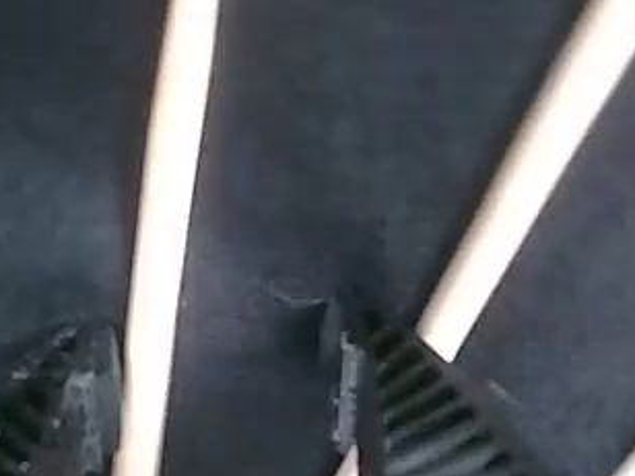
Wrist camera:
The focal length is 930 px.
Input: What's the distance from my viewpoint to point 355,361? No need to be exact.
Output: Close to 4 inches.
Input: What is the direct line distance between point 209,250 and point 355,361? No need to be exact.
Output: Around 1 inch.
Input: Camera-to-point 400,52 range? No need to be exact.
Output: Roughly 4 inches from the viewpoint.
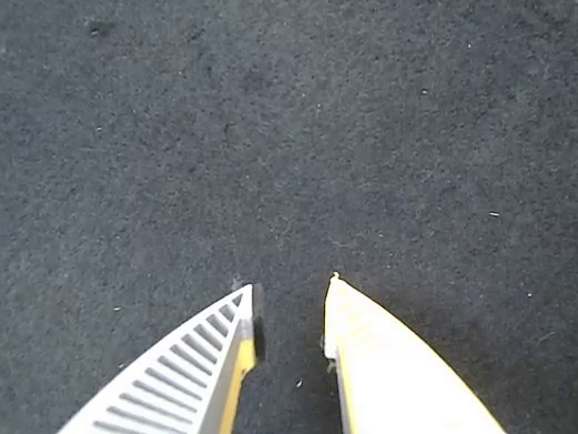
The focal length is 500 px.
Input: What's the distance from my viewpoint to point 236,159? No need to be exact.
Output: Close to 6 inches.
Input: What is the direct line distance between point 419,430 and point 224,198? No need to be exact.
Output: Around 4 inches.
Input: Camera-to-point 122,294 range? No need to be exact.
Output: Roughly 6 inches from the viewpoint.
